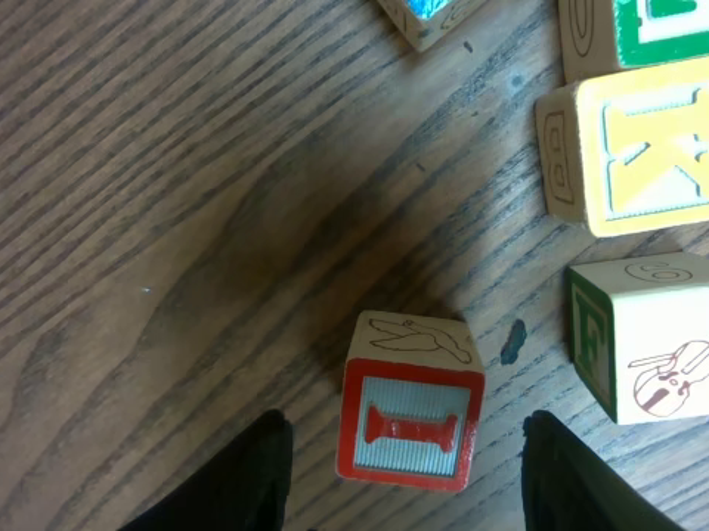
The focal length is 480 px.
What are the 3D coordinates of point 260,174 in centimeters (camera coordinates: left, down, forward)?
(2.3, -2.3, 12.4)

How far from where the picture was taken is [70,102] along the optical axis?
0.414ft

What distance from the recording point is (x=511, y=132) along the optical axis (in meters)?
0.114

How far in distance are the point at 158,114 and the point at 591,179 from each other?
0.336 ft

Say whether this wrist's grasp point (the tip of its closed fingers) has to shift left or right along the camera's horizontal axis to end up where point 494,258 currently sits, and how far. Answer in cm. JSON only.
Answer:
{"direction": "right", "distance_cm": 2.8}

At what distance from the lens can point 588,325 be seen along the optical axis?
0.352 feet

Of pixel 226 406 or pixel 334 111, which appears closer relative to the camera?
pixel 334 111

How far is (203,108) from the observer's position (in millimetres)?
122

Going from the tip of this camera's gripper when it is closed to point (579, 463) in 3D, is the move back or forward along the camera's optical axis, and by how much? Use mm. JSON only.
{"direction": "back", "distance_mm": 27}

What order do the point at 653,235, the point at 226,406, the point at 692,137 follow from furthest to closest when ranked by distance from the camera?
the point at 226,406, the point at 653,235, the point at 692,137

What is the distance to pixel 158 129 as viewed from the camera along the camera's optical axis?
0.409ft

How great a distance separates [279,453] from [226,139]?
3.01 inches

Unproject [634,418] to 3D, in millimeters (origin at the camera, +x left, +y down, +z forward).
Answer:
(-60, 33, 96)

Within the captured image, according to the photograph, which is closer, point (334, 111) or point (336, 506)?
point (334, 111)

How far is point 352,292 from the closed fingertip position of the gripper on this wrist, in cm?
4.4

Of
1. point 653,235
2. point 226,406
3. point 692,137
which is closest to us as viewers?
point 692,137

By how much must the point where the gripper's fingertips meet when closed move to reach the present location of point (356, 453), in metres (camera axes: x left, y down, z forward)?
(0.008, 0.007, 0.010)

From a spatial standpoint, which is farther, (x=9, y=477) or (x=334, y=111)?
(x=9, y=477)

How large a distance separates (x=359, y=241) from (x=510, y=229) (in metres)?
0.039

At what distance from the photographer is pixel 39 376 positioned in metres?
0.146

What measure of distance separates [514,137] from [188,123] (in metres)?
0.081

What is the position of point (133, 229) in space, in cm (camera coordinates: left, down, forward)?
(5.8, -1.0, 13.2)

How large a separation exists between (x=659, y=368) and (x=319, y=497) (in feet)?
0.336

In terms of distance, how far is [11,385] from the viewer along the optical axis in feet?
0.486

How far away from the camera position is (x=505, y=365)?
0.420 ft

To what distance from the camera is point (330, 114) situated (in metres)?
0.119

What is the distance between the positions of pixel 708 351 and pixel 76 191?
0.154 m
